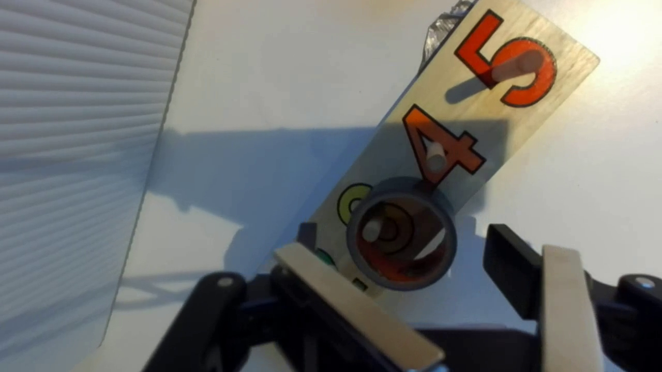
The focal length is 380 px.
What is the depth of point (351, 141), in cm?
19.6
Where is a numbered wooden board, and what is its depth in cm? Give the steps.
Location: (467, 112)
Edges: (398, 100), (486, 181)
Apparent span = √((486 − 398)² + (181 − 100)²) = 120 px
True span ≈ 5.4 cm
Distance from the camera = focal length × true span / apparent span = 380 × 5.4 / 120 = 17.1 cm
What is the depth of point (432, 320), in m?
0.203
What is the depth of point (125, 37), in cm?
16.6
